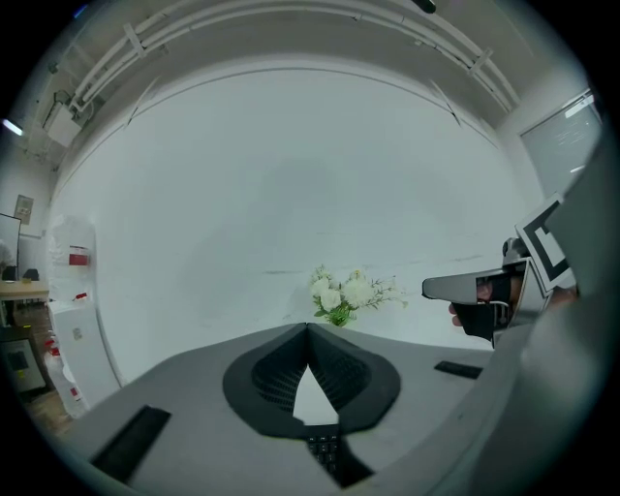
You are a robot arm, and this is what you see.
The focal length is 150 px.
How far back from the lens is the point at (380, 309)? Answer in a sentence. Looking through the camera, the point at (380, 309) is about 46.0 centimetres away.
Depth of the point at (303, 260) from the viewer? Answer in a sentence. Relative to the camera, the point at (303, 260) sits at a depth of 46.5 centimetres.
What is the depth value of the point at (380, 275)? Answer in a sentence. In camera coordinates, the point at (380, 275) has a depth of 47.7 centimetres.
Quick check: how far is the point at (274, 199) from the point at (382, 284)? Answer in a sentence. The straight-line distance between the point at (274, 199) and the point at (382, 284) is 47.7 centimetres.
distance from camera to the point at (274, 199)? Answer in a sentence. From where the picture was taken, the point at (274, 199) is about 48.3 centimetres away.
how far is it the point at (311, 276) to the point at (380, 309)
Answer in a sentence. The 3D distance between the point at (311, 276) and the point at (380, 309) comes to 26.9 centimetres.
